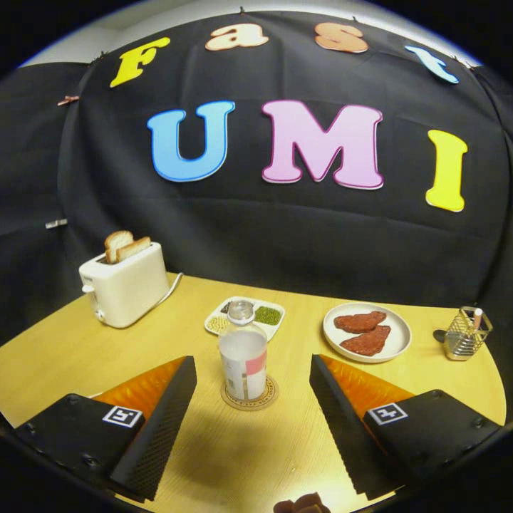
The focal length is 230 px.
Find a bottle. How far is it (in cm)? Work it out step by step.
Pixel: (243, 360)
Endpoints: (219, 350), (266, 350)
Span in pixels = 266 - 219 = 47 px
Real span ≈ 5.2 cm
Distance = focal length × real span / span in pixels = 230 × 5.2 / 47 = 25.4 cm
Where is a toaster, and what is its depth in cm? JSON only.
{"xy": [125, 285], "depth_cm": 47.6}
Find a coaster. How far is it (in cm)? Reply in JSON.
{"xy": [250, 399], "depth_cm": 29.4}
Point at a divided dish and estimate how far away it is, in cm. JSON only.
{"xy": [261, 317], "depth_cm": 49.7}
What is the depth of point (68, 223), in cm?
88.1
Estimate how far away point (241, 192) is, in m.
0.673
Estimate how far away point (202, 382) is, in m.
0.337
